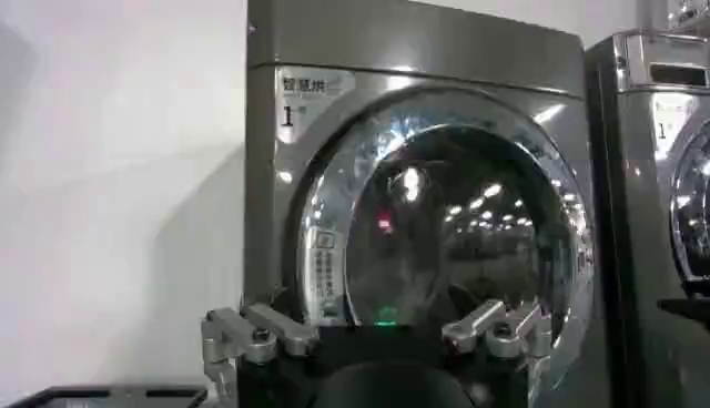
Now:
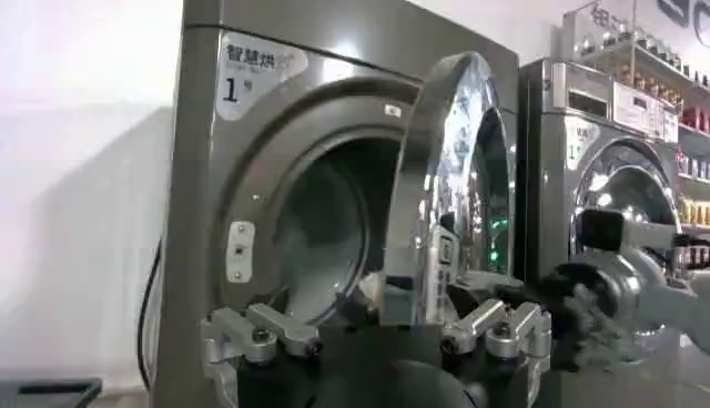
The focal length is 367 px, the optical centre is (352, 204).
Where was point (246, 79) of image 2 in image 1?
[301, 105]
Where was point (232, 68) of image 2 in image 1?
[288, 97]
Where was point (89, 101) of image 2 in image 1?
[185, 145]
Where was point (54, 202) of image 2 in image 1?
[164, 234]
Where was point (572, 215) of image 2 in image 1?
[673, 204]
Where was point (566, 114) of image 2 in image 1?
[649, 91]
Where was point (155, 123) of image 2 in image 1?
[238, 157]
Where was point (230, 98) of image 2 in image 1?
[287, 123]
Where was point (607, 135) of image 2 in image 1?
[708, 106]
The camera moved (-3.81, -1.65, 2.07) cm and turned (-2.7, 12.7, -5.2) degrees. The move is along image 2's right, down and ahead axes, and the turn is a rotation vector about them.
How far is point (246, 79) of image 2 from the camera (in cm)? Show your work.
Same point in image 1: (301, 105)
Lens distortion: small
With the camera's turn undone = (301, 105) rotated by (2.7, -12.7, 5.2) degrees = (224, 72)
Parallax in x = 224 − 246 = -22 px
Pixels from centre = 224 − 352 = -128 px
Depth = (focal length × move right − pixels from centre × move ahead) ÷ parallax = (367 × (-3.81) − (-128) × 2.07) ÷ (-22) = (-1398.27 − (-264.96)) ÷ (-22) = -1133.31 ÷ (-22) = 51.5 cm
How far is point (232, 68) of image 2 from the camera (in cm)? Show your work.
Same point in image 1: (288, 97)
Lens distortion: small
With the camera's turn undone = (288, 97) rotated by (2.7, -12.7, 5.2) degrees = (210, 61)
Parallax in x = 210 − 232 = -22 px
Pixels from centre = 210 − 352 = -142 px
Depth = (focal length × move right − pixels from centre × move ahead) ÷ parallax = (367 × (-3.81) − (-142) × 2.07) ÷ (-22) = (-1398.27 − (-293.94)) ÷ (-22) = -1104.33 ÷ (-22) = 50.2 cm
